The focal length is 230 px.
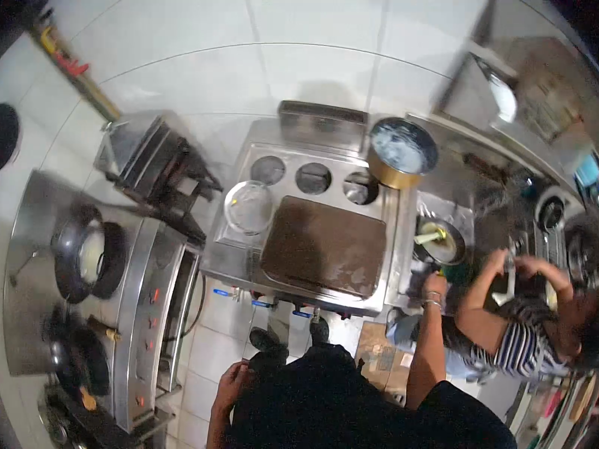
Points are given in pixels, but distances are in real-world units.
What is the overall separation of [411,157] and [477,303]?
0.535 m

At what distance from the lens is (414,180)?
0.752 meters

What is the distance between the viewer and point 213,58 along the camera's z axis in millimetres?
710

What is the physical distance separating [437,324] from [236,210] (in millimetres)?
699

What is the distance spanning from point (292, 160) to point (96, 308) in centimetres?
119.8

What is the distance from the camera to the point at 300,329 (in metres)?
1.476

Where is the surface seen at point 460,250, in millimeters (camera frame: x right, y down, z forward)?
(617, 85, 716)

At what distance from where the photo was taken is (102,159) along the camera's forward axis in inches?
30.15

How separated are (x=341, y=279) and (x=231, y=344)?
4.144 ft

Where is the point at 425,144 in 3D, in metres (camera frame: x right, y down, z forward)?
(0.460, -0.302, 0.717)

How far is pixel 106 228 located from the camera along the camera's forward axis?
0.837 meters

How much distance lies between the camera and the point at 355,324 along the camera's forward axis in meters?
1.461

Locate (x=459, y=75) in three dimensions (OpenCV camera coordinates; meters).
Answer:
(0.530, -0.511, 0.500)

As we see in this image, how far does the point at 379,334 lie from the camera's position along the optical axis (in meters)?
1.371

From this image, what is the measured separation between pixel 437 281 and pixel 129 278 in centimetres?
126.2

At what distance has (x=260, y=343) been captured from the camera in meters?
1.384

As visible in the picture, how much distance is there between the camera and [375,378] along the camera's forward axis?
1.287m
